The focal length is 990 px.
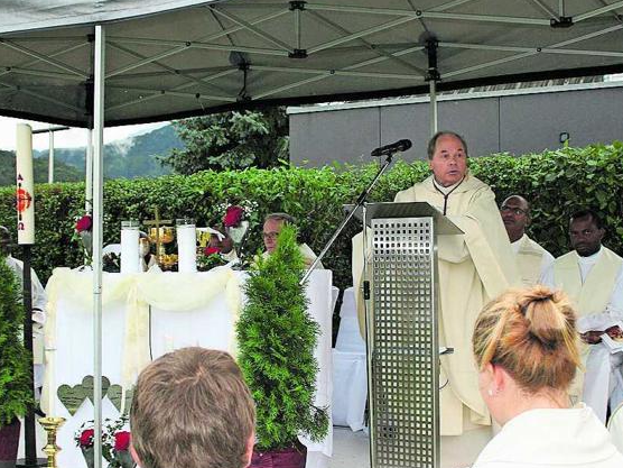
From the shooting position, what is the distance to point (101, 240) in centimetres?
491

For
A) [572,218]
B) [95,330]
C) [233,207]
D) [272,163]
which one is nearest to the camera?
[95,330]

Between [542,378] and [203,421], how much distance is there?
779mm

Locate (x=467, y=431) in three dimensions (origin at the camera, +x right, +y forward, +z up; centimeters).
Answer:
(86, 546, -108)

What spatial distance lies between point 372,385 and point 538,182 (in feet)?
12.3

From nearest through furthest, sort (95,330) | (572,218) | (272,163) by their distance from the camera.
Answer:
(95,330) < (572,218) < (272,163)

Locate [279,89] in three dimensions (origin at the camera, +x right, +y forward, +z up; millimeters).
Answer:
(-256, 7967, 1160)

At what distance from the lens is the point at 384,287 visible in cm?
492

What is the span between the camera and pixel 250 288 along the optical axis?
4.86m

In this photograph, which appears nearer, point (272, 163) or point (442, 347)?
point (442, 347)

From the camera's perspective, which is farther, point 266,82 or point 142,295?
point 266,82

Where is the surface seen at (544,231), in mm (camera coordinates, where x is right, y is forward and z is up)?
(1900, 8090, 18)

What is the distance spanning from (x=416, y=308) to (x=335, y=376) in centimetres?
242

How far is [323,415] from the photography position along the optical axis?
5060 millimetres

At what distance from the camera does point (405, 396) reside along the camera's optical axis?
15.9ft

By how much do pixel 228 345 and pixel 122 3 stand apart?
1.88 metres

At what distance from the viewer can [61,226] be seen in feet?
37.0

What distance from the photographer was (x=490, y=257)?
539cm

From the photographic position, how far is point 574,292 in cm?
687

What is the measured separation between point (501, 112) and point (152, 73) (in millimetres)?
6470

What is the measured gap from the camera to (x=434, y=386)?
4.76 metres

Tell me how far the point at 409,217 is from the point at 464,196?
2.63 feet

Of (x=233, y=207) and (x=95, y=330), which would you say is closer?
(x=95, y=330)
